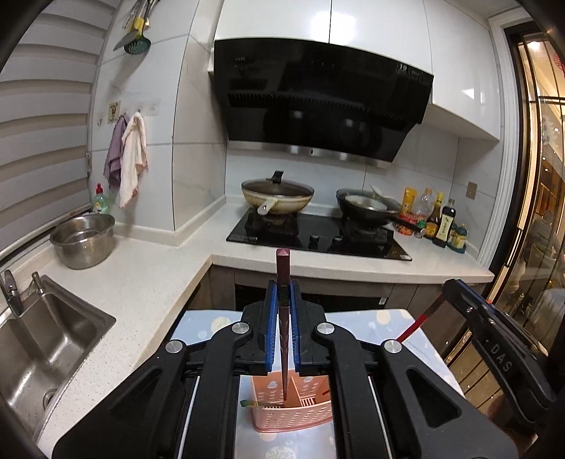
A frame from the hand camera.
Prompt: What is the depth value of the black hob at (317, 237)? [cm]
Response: 83.9 cm

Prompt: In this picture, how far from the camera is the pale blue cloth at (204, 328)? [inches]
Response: 18.4 in

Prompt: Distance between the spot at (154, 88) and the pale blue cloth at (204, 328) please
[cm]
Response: 75.7 cm

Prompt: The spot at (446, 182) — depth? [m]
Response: 1.117 m

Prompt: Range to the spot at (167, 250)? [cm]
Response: 67.7 cm

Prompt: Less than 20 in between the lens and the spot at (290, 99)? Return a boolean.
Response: false

